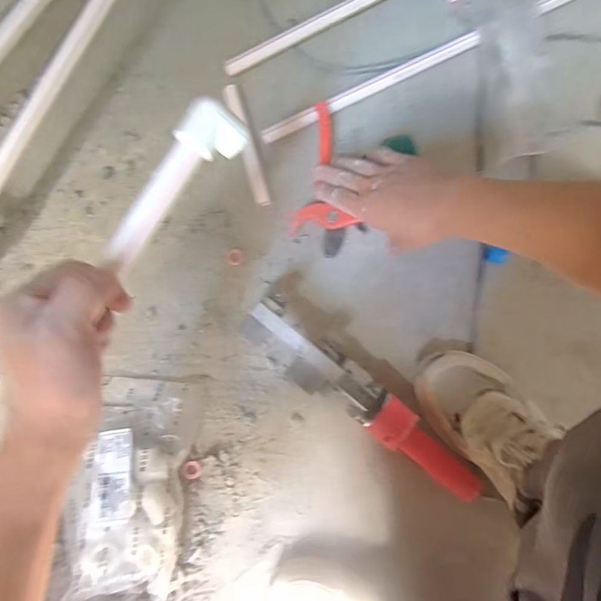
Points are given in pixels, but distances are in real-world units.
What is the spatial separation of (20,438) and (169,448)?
280 mm

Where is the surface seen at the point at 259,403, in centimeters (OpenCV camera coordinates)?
(-5.3, 13.2, 55.7)

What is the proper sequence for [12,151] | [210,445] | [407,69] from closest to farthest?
[12,151] < [210,445] < [407,69]

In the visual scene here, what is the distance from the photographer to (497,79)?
0.590 m

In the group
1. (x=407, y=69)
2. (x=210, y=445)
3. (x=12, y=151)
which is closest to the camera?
(x=12, y=151)

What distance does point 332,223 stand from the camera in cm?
57.7

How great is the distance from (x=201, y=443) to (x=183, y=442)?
2.4 centimetres

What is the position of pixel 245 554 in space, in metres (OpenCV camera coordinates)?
(-0.067, 0.309, 0.528)

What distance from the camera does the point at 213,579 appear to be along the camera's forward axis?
521mm

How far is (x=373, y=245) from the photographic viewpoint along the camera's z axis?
577 millimetres

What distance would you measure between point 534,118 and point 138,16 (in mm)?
557

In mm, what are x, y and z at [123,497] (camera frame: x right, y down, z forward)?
(-200, 222, 489)

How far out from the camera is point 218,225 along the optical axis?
0.584 metres

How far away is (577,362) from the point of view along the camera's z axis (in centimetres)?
59.6

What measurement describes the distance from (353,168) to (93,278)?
33.4cm

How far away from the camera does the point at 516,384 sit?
60.4 cm

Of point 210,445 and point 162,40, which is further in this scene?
point 162,40

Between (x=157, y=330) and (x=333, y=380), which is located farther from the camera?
(x=157, y=330)

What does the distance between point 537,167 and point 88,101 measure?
2.051 feet

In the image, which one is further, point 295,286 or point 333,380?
point 295,286

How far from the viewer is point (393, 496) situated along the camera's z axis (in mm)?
540

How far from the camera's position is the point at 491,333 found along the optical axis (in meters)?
0.596

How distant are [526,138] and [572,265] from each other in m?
0.335
